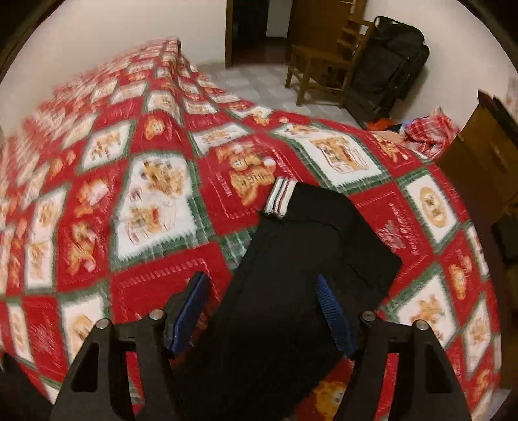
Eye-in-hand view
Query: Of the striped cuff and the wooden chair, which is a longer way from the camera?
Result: The wooden chair.
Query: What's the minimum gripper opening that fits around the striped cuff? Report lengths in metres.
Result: 0.016 metres.
